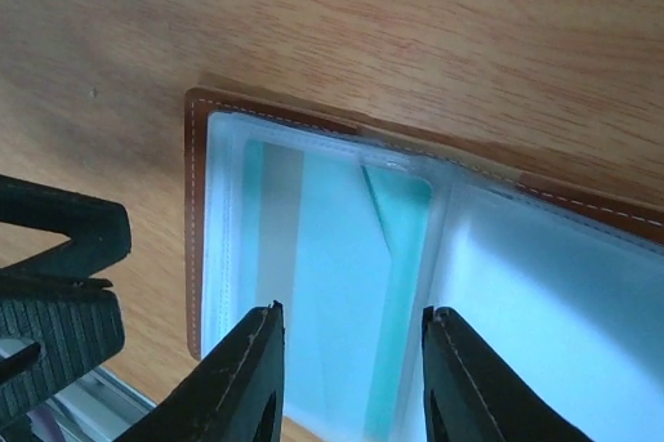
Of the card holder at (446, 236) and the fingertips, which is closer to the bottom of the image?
the fingertips
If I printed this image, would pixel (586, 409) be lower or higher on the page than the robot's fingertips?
lower
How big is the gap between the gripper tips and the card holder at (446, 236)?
1.5 in
